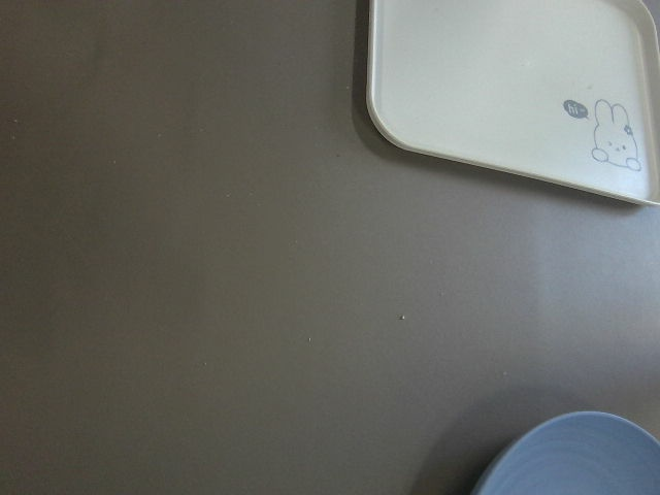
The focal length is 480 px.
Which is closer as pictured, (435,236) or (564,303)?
(435,236)

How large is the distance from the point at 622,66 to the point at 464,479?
405mm

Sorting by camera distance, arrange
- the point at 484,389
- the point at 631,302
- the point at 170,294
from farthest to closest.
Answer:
the point at 631,302 > the point at 484,389 > the point at 170,294

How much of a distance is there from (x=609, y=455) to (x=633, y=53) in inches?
14.81

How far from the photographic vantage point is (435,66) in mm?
370

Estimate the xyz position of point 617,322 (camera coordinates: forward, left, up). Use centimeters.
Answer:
(38.3, -22.9, -5.8)

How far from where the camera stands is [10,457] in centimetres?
22.3

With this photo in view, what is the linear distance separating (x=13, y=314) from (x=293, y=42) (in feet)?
0.777

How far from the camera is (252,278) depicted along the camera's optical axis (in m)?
0.283

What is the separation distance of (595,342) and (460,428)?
0.141 m

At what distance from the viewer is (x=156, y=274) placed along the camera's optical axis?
10.39 inches

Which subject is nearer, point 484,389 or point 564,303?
point 484,389

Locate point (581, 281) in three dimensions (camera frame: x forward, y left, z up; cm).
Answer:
(37.8, -19.8, -2.4)

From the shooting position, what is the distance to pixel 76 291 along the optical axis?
24.8 centimetres

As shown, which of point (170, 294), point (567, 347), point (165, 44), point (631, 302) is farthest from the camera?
point (631, 302)

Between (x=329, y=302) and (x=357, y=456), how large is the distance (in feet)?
0.301

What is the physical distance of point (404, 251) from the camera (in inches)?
12.79

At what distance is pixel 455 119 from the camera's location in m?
0.365

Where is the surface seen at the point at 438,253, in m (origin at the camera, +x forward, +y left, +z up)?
(0.335, -0.076, -0.002)

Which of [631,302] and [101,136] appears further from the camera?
[631,302]

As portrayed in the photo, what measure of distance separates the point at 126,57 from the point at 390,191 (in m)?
0.185

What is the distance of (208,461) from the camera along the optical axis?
0.254 metres

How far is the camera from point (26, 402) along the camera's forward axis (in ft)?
0.754
